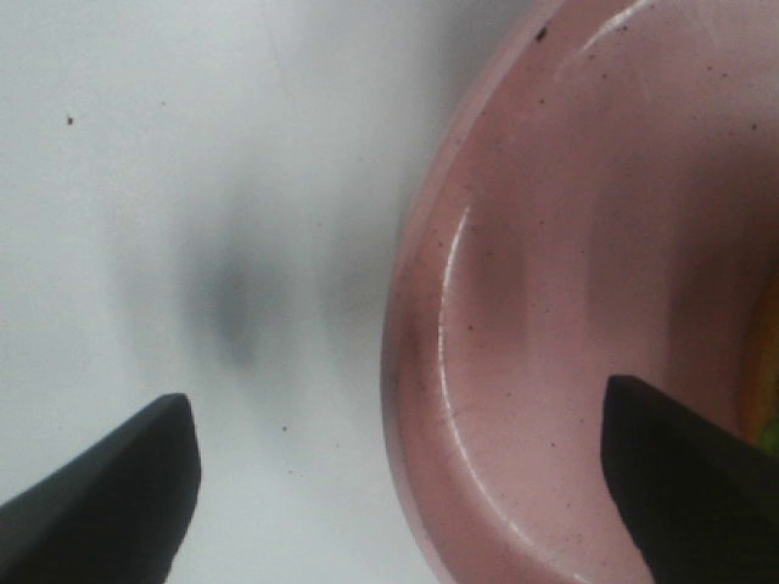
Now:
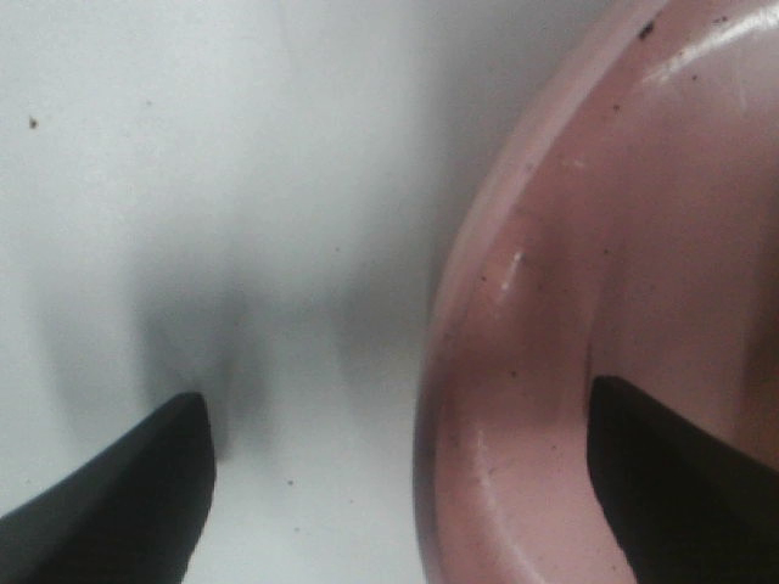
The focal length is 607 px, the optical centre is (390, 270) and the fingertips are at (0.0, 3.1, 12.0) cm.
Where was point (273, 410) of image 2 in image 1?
[268, 365]
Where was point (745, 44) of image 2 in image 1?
[643, 52]
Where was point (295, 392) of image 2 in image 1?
[286, 349]
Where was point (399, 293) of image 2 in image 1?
[371, 261]
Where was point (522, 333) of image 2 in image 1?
[473, 292]
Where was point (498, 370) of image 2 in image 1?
[455, 325]
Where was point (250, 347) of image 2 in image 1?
[248, 309]
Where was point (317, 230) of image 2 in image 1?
[301, 209]
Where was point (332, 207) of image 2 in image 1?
[314, 189]
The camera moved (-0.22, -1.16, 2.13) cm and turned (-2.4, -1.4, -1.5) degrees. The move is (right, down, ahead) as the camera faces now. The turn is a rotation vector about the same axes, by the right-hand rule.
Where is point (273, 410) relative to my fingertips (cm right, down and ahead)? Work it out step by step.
Same point in image 1: (268, 365)
Lens distortion: small
Corrected for the turn = (268, 365) rotated by (2.4, 1.4, 1.5) degrees = (282, 336)
Shift in y = 336 − 410 = -74 px
Pixels from centre = 336 − 270 = 66 px
Depth = (focal length × move down − pixels from centre × move ahead) / shift = (607 × (-1.16) − 66 × 2.13) / (-74) = (-704.12 − 140.58) / (-74) = -844.7 / (-74) = 11.4 cm
Right of the camera = (x − centre x) × depth / focal length = (273 − 390) × 11.4 / 607 = -2.2 cm
Down from the camera = (y − centre y) × depth / focal length = (410 − 270) × 11.4 / 607 = 2.6 cm
From the fingertips = (right, down, depth) − fingertips = (-2.2, 2.6, 11.4) − (0.0, 3.1, 12.0) = (-2.2, -0.5, -0.6) cm
Between the fingers? maybe
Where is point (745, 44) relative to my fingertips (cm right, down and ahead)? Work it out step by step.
Same point in image 1: (643, 52)
Lens distortion: small
Corrected for the turn = (643, 52) rotated by (2.4, 1.4, 1.5) degrees = (671, 27)
Shift in x = 671 − 745 = -74 px
Pixels from centre = 671 − 390 = 281 px
Depth = (focal length × move right − pixels from centre × move ahead) / shift = (607 × (-0.22) − 281 × 2.13) / (-74) = (-133.54 − 598.53) / (-74) = -732.07 / (-74) = 9.9 cm
Right of the camera = (x − centre x) × depth / focal length = (745 − 390) × 9.9 / 607 = 5.8 cm
Down from the camera = (y − centre y) × depth / focal length = (44 − 270) × 9.9 / 607 = -3.7 cm
From the fingertips = (right, down, depth) − fingertips = (5.8, -3.7, 9.9) − (0.0, 3.1, 12.0) = (5.8, -6.8, -2.1) cm
Between the fingers? no
